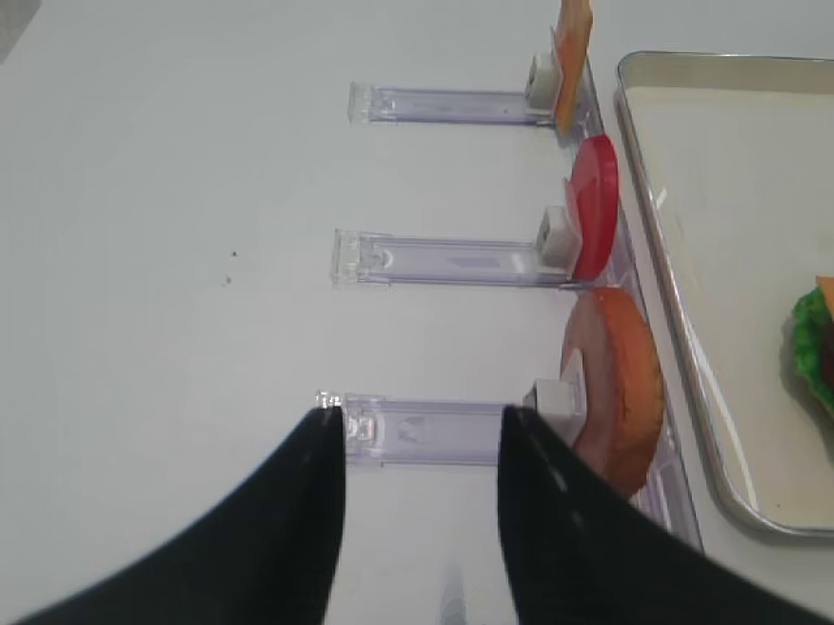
Question: Find the gripper displacement, left-right and up-down in the camera view, that aligns it with the tray seen at <727, 133>. (Unit: centimetres) Use a full sentence.
Answer: The alignment correction needed for the tray seen at <727, 133> in the end effector's frame is 23.3cm to the right and 0.0cm up.

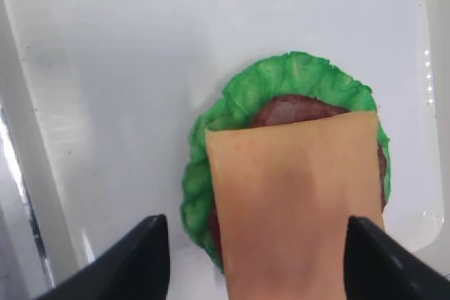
Question: Find the gripper displacement, left-right and up-down in the camera view, that aligns it with the patty seen at <287, 109>. (Unit: centimetres) Use a full sentence.
Answer: The alignment correction needed for the patty seen at <287, 109> in the end effector's frame is 1.3cm to the right and 2.3cm up.

